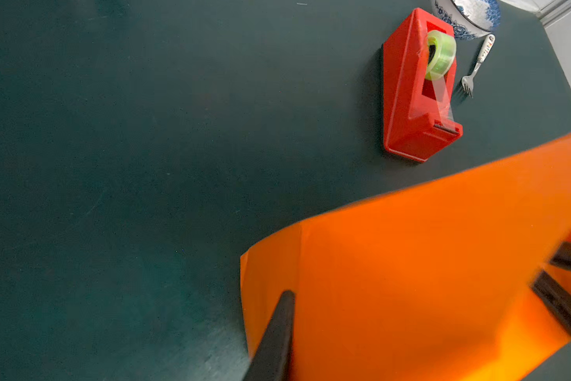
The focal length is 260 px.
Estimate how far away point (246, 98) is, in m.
0.260
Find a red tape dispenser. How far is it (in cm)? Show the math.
Position in the image: (405, 92)
Endpoints: (383, 86), (453, 84)
Span in pixels = √((453 − 383)² + (86 − 84)²) = 70 px
Actual span ≈ 7.8 cm
Depth = focal length × actual span ÷ span in pixels = 260 × 7.8 ÷ 70 = 29.0 cm
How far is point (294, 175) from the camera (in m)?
0.254
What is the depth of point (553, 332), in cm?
13.8
